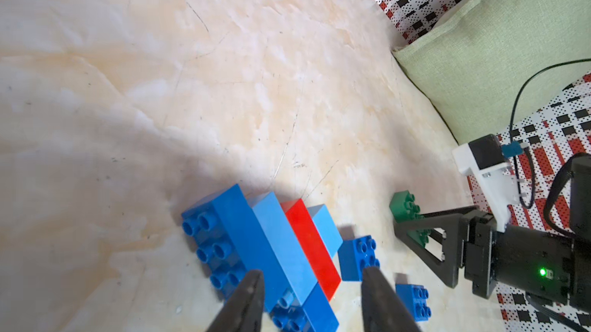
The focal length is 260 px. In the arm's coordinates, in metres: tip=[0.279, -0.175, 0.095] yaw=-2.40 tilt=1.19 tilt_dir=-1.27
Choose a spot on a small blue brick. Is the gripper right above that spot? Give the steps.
Small blue brick: at (309, 324)
Going straight down, the gripper lands at: (199, 286)
Gap right in the image ≈ 0.059 m
Gap up in the image ≈ -0.019 m
Image right, in the arm's axes = (cos(yaw), sin(yaw)) = (cos(-2.40), sin(-2.40)) = (-0.737, -0.675)
Image up, in the arm's axes = (-sin(yaw), cos(yaw)) = (0.675, -0.737)
Move = gap right * image right + gap up * image up = 0.059 * (-0.737, -0.675) + (-0.019) * (0.675, -0.737) = (-0.056, -0.026) m
New position = tip + move = (0.279, -0.175) + (-0.056, -0.026) = (0.223, -0.201) m
Length of the move = sqrt((-0.056)^2 + (-0.026)^2) = 0.062 m
Lined up (within 0.02 m)? 0.062 >= 0.02, so no
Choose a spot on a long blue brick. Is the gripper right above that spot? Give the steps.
Long blue brick: at (221, 222)
Going straight down, the gripper lands at: (199, 286)
Gap right in the image ≈ -0.010 m (measured in the arm's xy plane; from this camera angle, the point appears right of the landing spot)
Gap up in the image ≈ 0.026 m
Image right, in the arm's axes = (cos(yaw), sin(yaw)) = (cos(-2.40), sin(-2.40)) = (-0.737, -0.675)
Image up, in the arm's axes = (-sin(yaw), cos(yaw)) = (0.675, -0.737)
Move = gap right * image right + gap up * image up = -0.010 * (-0.737, -0.675) + 0.026 * (0.675, -0.737) = (0.025, -0.012) m
New position = tip + move = (0.279, -0.175) + (0.025, -0.012) = (0.304, -0.187) m
Length of the move = sqrt(0.025^2 + (-0.012)^2) = 0.028 m
Lined up (within 0.02 m)? 0.028 >= 0.02, so no
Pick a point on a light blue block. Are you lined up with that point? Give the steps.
Light blue block: at (265, 205)
Going straight down, the gripper lands at: (199, 286)
Gap right in the image ≈ 0.016 m
Gap up in the image ≈ 0.040 m
Image right, in the arm's axes = (cos(yaw), sin(yaw)) = (cos(-2.40), sin(-2.40)) = (-0.737, -0.675)
Image up, in the arm's axes = (-sin(yaw), cos(yaw)) = (0.675, -0.737)
Move = gap right * image right + gap up * image up = 0.016 * (-0.737, -0.675) + 0.040 * (0.675, -0.737) = (0.015, -0.040) m
New position = tip + move = (0.279, -0.175) + (0.015, -0.040) = (0.294, -0.215) m
Length of the move = sqrt(0.015^2 + (-0.040)^2) = 0.043 m
Lined up (within 0.02 m)? 0.043 >= 0.02, so no
